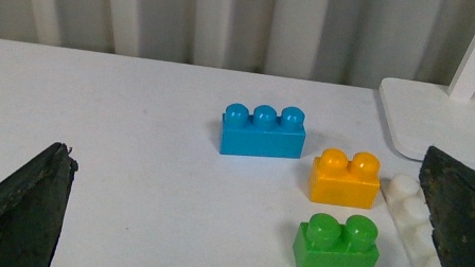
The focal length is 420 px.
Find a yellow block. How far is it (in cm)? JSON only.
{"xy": [346, 177], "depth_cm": 43.4}
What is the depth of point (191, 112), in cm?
58.2
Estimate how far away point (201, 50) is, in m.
0.728
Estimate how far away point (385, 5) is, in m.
0.640
